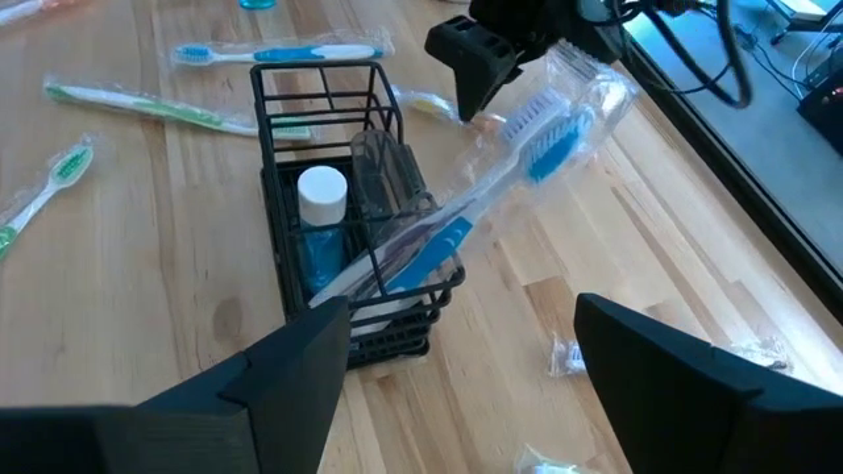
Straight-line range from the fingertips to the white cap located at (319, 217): 11.3 cm.
